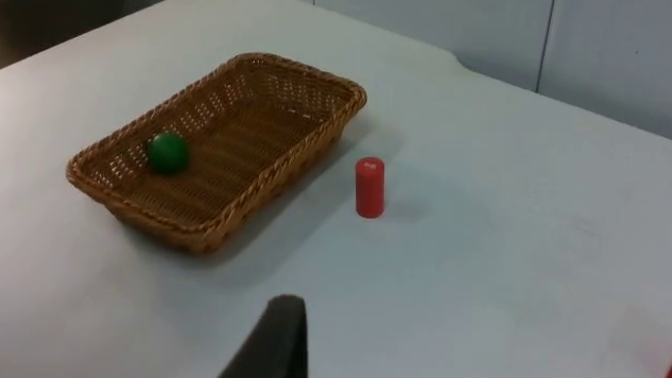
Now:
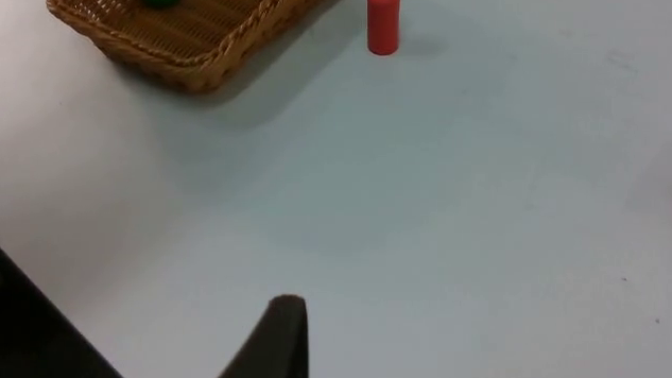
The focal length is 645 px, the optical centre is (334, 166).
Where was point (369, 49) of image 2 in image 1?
[358, 212]
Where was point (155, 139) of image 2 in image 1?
[158, 300]
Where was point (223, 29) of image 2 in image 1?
[225, 193]
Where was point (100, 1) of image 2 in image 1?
[114, 169]
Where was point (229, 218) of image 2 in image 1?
out of view
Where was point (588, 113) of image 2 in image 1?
[558, 275]
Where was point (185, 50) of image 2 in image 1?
[189, 213]
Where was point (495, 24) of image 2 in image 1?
[471, 190]
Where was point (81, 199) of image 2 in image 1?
[86, 360]
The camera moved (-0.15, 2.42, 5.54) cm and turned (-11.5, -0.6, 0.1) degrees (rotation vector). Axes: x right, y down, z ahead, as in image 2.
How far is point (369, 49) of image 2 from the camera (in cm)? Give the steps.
Match in image 1: (358, 212)
Lens distortion: small
With the camera's turn undone = (358, 212) rotated by (11.5, 0.6, -0.1) degrees = (365, 82)
Disparity in y = 82 - 49 = 33 px
Pixels from centre = 82 - 166 = -84 px
Depth = (focal length * move down - pixels from centre * move ahead) / disparity = (645 * 2.42 - (-84) * 5.54) / 33 = (1560.9 - (-465.36)) / 33 = 2026.26 / 33 = 61.4 cm
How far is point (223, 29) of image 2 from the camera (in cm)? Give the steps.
Match in image 1: (225, 193)
Lens distortion: small
With the camera's turn undone = (225, 193) rotated by (11.5, 0.6, -0.1) degrees = (231, 63)
Disparity in y = 63 - 29 = 34 px
Pixels from centre = 63 - 166 = -103 px
Depth = (focal length * move down - pixels from centre * move ahead) / disparity = (645 * 2.42 - (-103) * 5.54) / 34 = (1560.9 - (-570.62)) / 34 = 2131.52 / 34 = 62.7 cm
